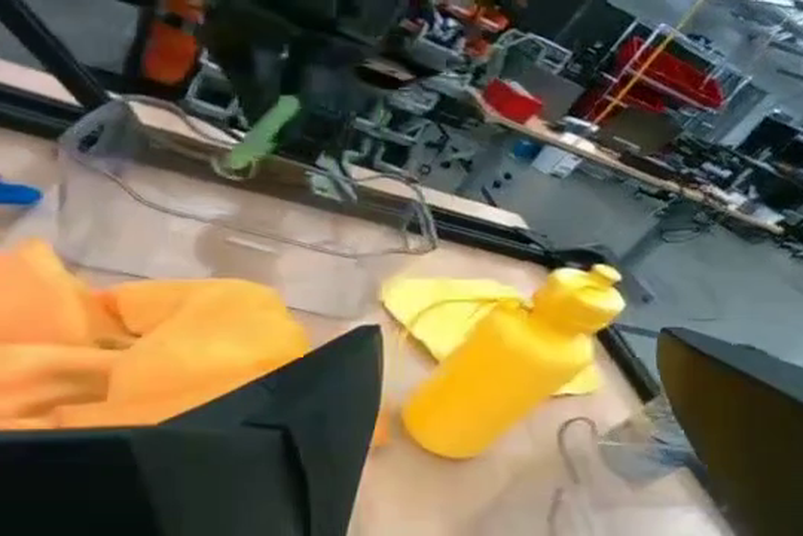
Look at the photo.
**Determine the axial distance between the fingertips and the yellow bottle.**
7.3in

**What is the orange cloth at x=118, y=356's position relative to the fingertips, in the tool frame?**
8.7in to the left; 3.9in down; 6.4in forward

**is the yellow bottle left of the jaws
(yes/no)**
no

